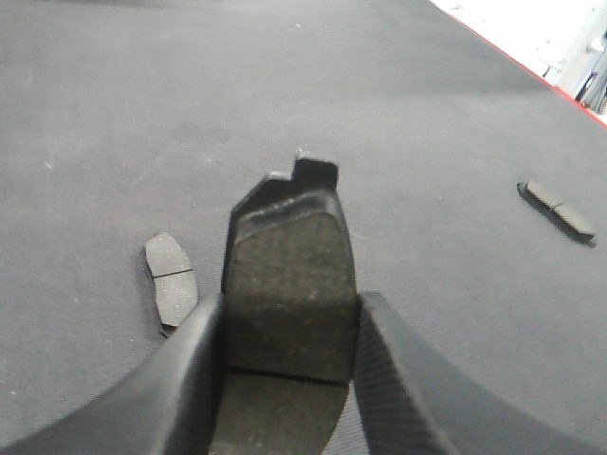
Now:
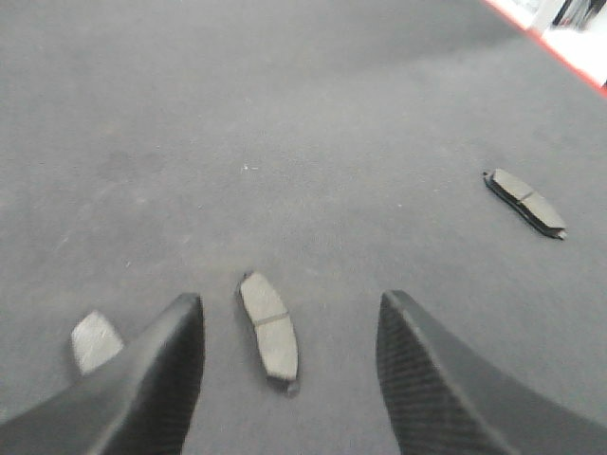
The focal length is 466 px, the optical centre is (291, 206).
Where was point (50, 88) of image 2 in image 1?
[133, 71]
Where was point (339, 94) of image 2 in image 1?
[383, 109]
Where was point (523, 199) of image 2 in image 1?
[554, 207]
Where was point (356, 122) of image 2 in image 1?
[399, 132]
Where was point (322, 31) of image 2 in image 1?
[369, 63]
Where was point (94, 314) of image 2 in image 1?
[164, 235]
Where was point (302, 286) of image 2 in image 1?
hidden
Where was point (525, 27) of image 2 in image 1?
[552, 84]
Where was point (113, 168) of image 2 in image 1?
[184, 134]
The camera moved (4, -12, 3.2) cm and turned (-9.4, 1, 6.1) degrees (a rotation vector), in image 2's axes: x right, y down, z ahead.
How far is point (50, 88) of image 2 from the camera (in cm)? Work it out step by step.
In image 1: (133, 71)
Lens distortion: small
With the camera's turn undone = (133, 71) rotated by (9.4, -1, -6.1) degrees = (95, 2)
Parallax in y = 2 - 88 = -86 px
Pixels from centre = 2 - 206 = -204 px
Depth = (focal length * move down - pixels from centre * move ahead) / parallax = (466 * (-12) - (-204) * 3.2) / (-86) = (-5592 - (-652.8)) / (-86) = -4939.2 / (-86) = 57.4 cm
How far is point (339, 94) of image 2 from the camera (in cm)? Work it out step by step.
In image 1: (383, 109)
Lens distortion: small
With the camera's turn undone = (383, 109) rotated by (9.4, -1, -6.1) degrees = (364, 17)
Parallax in y = 17 - 94 = -77 px
Pixels from centre = 17 - 206 = -189 px
Depth = (focal length * move down - pixels from centre * move ahead) / parallax = (466 * (-12) - (-189) * 3.2) / (-77) = (-5592 - (-604.8)) / (-77) = -4987.2 / (-77) = 64.8 cm
